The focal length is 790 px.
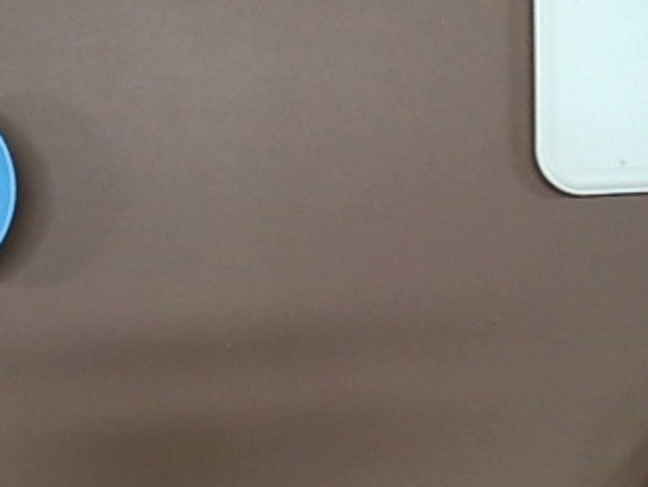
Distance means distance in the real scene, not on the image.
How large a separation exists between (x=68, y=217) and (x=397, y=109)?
24.3 cm

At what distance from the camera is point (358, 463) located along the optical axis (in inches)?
22.90

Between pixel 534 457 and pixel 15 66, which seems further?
pixel 534 457

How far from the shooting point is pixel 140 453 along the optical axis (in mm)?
559

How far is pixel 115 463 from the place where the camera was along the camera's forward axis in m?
0.56

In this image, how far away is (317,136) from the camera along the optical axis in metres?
0.56

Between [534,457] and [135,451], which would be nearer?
[135,451]

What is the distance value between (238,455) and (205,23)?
0.31m

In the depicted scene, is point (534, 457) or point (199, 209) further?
point (534, 457)

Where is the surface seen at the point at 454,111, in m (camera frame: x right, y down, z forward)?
(0.090, -0.092, 0.573)

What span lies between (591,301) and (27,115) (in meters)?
0.42

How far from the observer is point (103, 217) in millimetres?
543

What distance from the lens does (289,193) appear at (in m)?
0.56

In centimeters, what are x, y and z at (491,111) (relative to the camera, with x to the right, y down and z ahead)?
(11.6, -9.2, 57.6)

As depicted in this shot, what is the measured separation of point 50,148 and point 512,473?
1.336 feet

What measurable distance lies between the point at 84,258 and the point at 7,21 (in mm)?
173

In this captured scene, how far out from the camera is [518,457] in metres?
0.60

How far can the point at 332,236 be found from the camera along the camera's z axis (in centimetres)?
56.7

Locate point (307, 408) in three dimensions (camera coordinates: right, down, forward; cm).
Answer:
(-1.3, 11.9, 57.4)

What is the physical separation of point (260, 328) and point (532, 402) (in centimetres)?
20.5

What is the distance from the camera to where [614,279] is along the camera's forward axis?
0.60 metres
